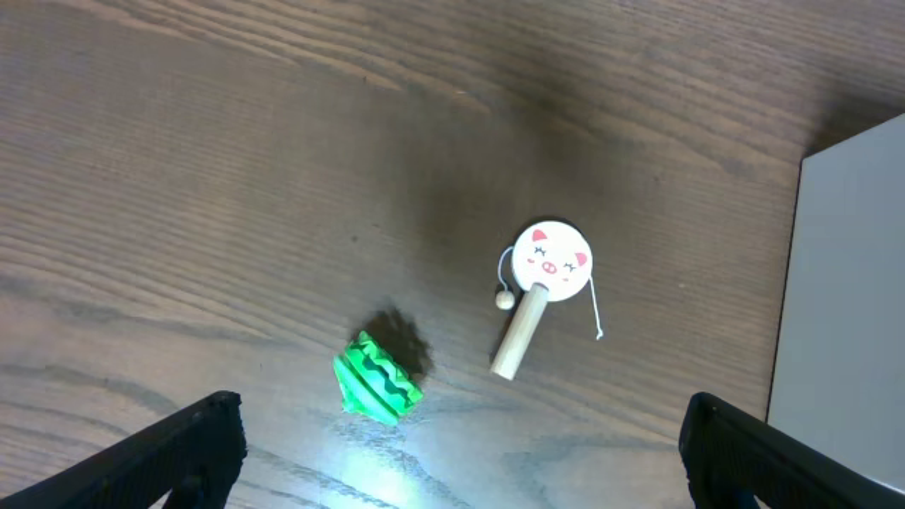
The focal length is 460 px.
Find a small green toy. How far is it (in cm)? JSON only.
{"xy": [382, 395], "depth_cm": 23.9}
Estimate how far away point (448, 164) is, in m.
0.31
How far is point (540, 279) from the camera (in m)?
0.28
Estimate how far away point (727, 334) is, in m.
0.29
